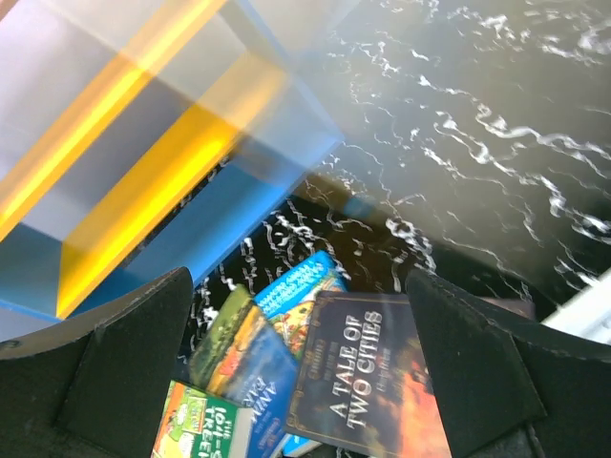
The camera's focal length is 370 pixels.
Query: Suppose the dark book at column 364, row 400 and the blue book at column 241, row 363 swapped spots. In the image, which side of the blue book at column 241, row 363 would the dark book at column 364, row 400 then be on: left or right?
Result: left
Query: If the green book at column 202, row 425 had been mistakenly moved to exactly where the dark book at column 364, row 400 is, which way would it need to go back in the image, right or left?
Result: left
Query: Is the claim 'the green book at column 202, row 425 is not on the left side of the photo' correct?
Result: no
